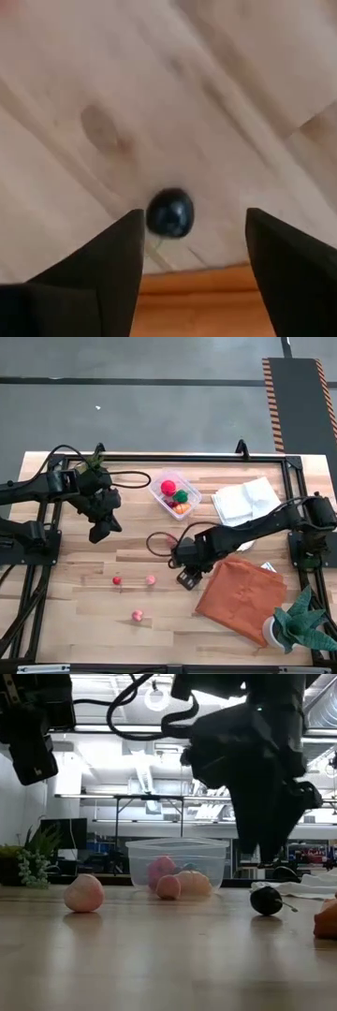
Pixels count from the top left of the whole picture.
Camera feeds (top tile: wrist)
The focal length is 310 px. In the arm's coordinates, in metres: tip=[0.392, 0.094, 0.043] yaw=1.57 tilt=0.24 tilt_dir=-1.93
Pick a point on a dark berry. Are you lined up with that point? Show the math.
Dark berry: at (169, 214)
Going straight down, the gripper lands at: (213, 180)
Offset right in the image ~ -0.019 m
Offset up in the image ~ -0.014 m
Image right, in the arm's axes = (cos(yaw), sin(yaw)) = (cos(1.57), sin(1.57)) = (0.001, 1.000)
Image up, in the arm's axes = (-sin(yaw), cos(yaw)) = (-1.000, 0.001)
Move = offset right * image right + offset up * image up = -0.019 * (0.001, 1.000) + (-0.014) * (-1.000, 0.001) = (0.014, -0.019) m
New position = tip + move = (0.392, 0.094) + (0.014, -0.019) = (0.406, 0.075) m
Length of the move = sqrt(0.014**2 + (-0.019)**2) = 0.024 m
Lined up (within 0.02 m)? 0.024 >= 0.02, so no
